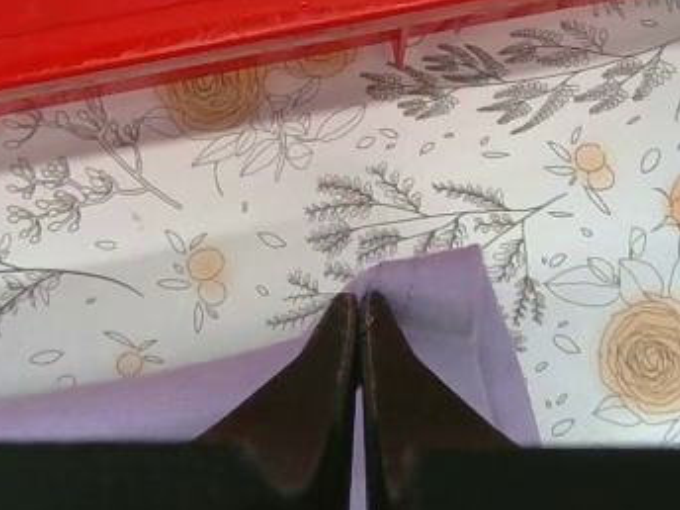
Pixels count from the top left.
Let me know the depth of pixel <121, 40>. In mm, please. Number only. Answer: 197
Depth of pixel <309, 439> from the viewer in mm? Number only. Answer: 82
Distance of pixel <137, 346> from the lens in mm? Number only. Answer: 269
